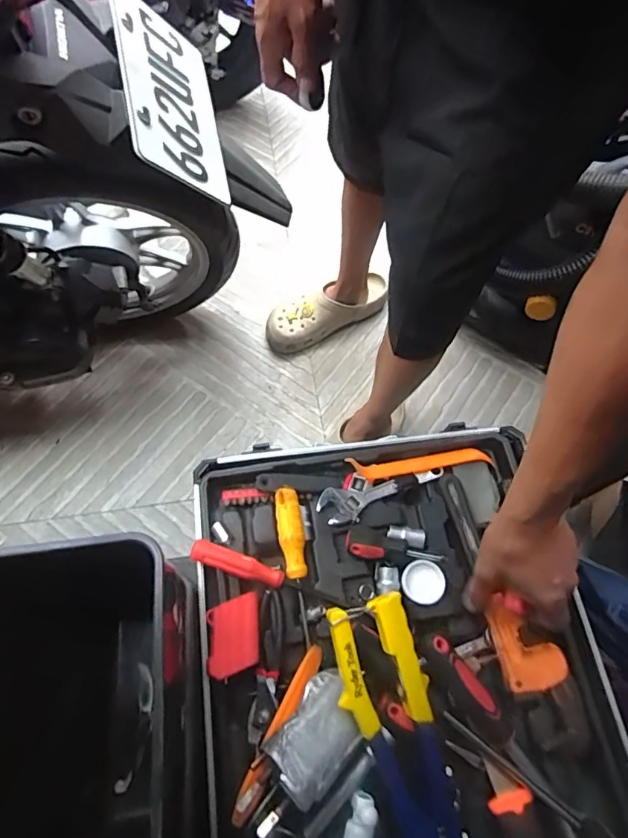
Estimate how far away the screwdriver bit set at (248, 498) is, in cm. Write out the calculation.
Opposite edges: (220, 500), (270, 495)
True size parallel to the image plane ≈ 5.5 cm
Apparent size = √((270 - 220)² + (500 - 495)²) = 50 px
Focal length ≈ 490 px
Depth = focal length · true size / apparent size = 490 · 5.5 / 50 = 53.9 cm
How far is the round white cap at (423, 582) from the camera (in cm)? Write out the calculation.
Opposite edges: (423, 559), (423, 606)
True size parallel to the image plane ≈ 4.7 cm
Apparent size = 606 - 559 = 47 px
Depth = focal length · true size / apparent size = 490 · 4.7 / 47 = 49.0 cm
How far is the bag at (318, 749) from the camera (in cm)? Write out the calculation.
Opposite edges: (333, 669), (305, 812)
True size parallel to the image plane ≈ 12.5 cm
Apparent size = √((333 - 305)² + (812 - 669)²) = 146 px
Depth = focal length · true size / apparent size = 490 · 12.5 / 146 = 42.0 cm
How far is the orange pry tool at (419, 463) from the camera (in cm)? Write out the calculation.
Opposite edges: (354, 471), (491, 458)
True size parallel to the image plane ≈ 15.1 cm
Apparent size = √((491 - 354)² + (471 - 458)²) = 138 px
Depth = focal length · true size / apparent size = 490 · 15.1 / 138 = 53.6 cm
